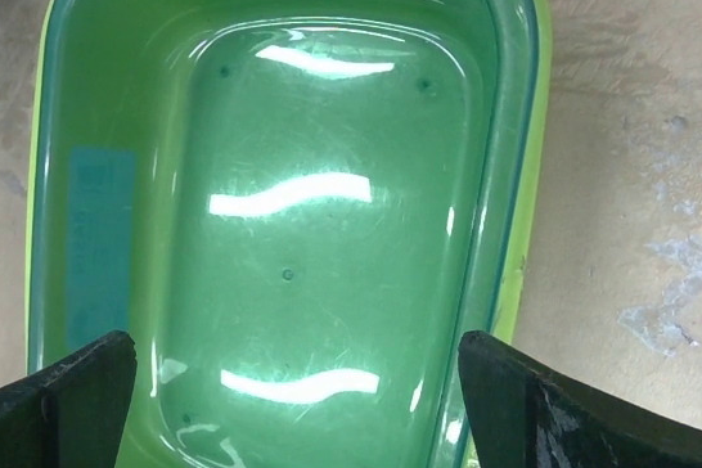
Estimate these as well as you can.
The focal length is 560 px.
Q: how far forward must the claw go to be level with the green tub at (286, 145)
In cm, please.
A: 20.1 cm forward.
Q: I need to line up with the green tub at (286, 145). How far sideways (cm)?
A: 0.8 cm left, more or less.
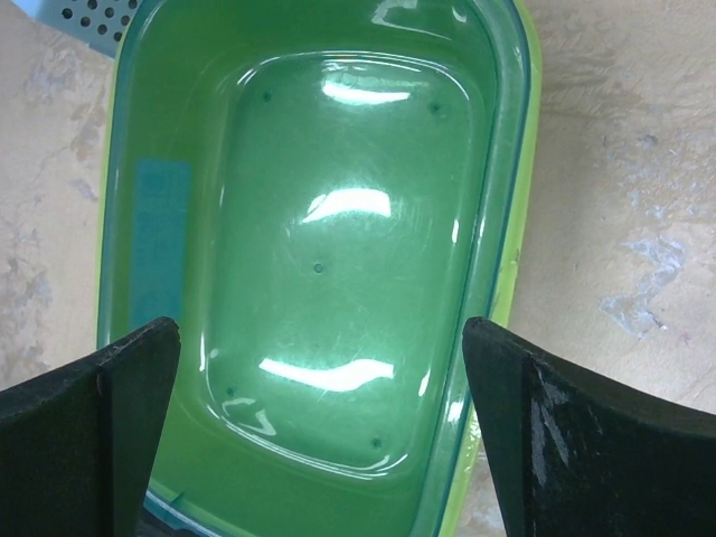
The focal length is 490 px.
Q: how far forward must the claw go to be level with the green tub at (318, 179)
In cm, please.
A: 19.7 cm forward.
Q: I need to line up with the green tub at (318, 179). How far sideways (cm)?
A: 0.4 cm left, more or less.
